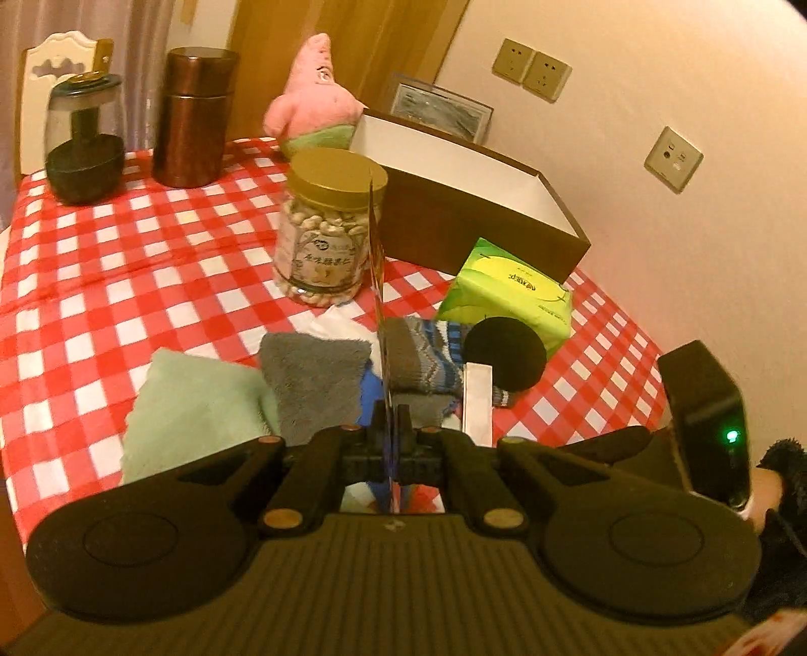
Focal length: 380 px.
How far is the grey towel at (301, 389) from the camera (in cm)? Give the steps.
Physical size ≈ 5.9 cm
Edges: (269, 386), (359, 396)
Size in pixels = √((359 - 269)² + (396 - 386)²) = 91 px
Depth = focal length × physical size / size in pixels = 380 × 5.9 / 91 = 24.6 cm
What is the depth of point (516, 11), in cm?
56.4
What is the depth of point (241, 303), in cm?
35.4
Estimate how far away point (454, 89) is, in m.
0.752
